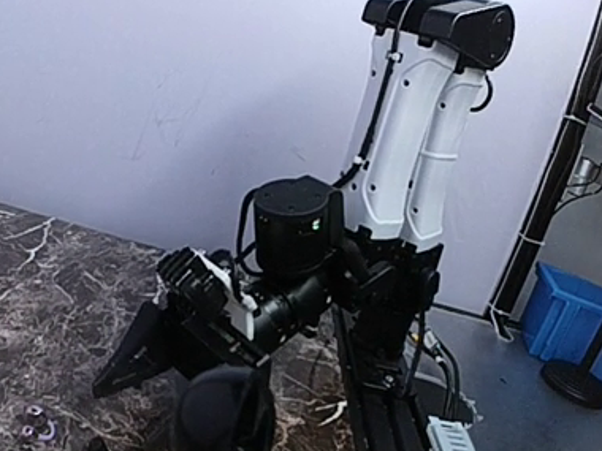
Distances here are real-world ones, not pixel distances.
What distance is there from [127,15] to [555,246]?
88.7 centimetres

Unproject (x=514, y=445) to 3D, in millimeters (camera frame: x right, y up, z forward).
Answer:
(223, -226, 504)

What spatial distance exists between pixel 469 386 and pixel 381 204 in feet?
0.944

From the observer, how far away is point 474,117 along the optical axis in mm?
768

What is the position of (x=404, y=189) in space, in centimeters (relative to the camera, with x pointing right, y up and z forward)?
(9.0, 3.2, 46.5)

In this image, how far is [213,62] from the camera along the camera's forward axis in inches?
29.31

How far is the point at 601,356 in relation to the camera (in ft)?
2.346

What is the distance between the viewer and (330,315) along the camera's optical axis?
688 mm

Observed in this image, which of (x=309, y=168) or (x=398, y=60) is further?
(x=309, y=168)

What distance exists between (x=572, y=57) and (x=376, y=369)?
565 mm

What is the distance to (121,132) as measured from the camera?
2.520 ft

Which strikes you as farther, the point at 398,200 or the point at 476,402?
the point at 476,402

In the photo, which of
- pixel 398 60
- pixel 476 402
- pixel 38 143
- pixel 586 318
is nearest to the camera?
pixel 398 60

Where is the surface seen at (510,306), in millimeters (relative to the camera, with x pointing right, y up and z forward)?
(346, -129, 843)

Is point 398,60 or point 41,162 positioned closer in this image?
point 398,60

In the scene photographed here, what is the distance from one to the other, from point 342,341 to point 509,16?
1.310ft

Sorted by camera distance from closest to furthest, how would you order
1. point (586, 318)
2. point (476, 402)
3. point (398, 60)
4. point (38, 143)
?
point (398, 60), point (476, 402), point (586, 318), point (38, 143)

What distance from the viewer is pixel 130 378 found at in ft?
1.255

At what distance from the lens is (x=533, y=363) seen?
0.736 meters

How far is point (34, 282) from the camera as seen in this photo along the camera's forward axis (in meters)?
0.535

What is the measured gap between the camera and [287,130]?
0.774m

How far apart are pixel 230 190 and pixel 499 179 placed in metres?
0.408

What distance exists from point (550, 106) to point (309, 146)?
0.376 m
